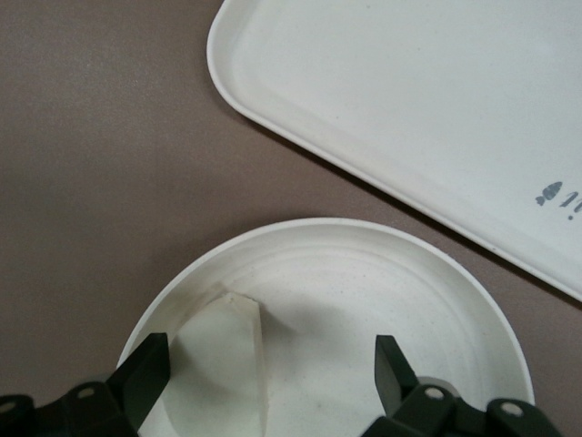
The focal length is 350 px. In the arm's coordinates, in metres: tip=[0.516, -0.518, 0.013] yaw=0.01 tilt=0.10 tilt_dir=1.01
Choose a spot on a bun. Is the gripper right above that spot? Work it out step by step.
Bun: pixel (218, 364)
Where the gripper would land: (271, 346)
Error right in the image ≈ -0.022 m
Error up in the image ≈ 0.003 m
Image right, in the arm's axes = (cos(yaw), sin(yaw)) = (cos(0.01), sin(0.01)) = (1.000, 0.010)
Image up, in the arm's axes = (-sin(yaw), cos(yaw)) = (-0.010, 1.000)
Move = error right · image right + error up · image up = -0.022 · (1.000, 0.010) + 0.003 · (-0.010, 1.000) = (-0.022, 0.003) m
New position = tip + move = (0.516, -0.518) + (-0.022, 0.003) = (0.494, -0.515) m
Distance to move = √((-0.022)² + 0.003²) = 0.022 m
Lined up (within 0.02 m)? 0.022 ≥ 0.02, so no
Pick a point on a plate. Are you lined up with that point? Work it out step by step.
Plate: pixel (364, 273)
Where the gripper would land: (271, 346)
Error right in the image ≈ 0.046 m
Error up in the image ≈ 0.036 m
Image right, in the arm's axes = (cos(yaw), sin(yaw)) = (cos(0.01), sin(0.01)) = (1.000, 0.010)
Image up, in the arm's axes = (-sin(yaw), cos(yaw)) = (-0.010, 1.000)
Move = error right · image right + error up · image up = 0.046 · (1.000, 0.010) + 0.036 · (-0.010, 1.000) = (0.046, 0.036) m
New position = tip + move = (0.516, -0.518) + (0.046, 0.036) = (0.562, -0.482) m
Distance to move = √(0.046² + 0.036²) = 0.058 m
Lined up (within 0.02 m)? 0.058 ≥ 0.02, so no
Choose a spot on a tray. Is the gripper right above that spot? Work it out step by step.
Tray: pixel (409, 109)
Where the gripper would land: (271, 346)
Error right in the image ≈ 0.071 m
Error up in the image ≈ 0.117 m
Image right, in the arm's axes = (cos(yaw), sin(yaw)) = (cos(0.01), sin(0.01)) = (1.000, 0.010)
Image up, in the arm's axes = (-sin(yaw), cos(yaw)) = (-0.010, 1.000)
Move = error right · image right + error up · image up = 0.071 · (1.000, 0.010) + 0.117 · (-0.010, 1.000) = (0.070, 0.118) m
New position = tip + move = (0.516, -0.518) + (0.070, 0.118) = (0.586, -0.400) m
Distance to move = √(0.070² + 0.118²) = 0.137 m
Lined up (within 0.02 m)? 0.137 ≥ 0.02, so no
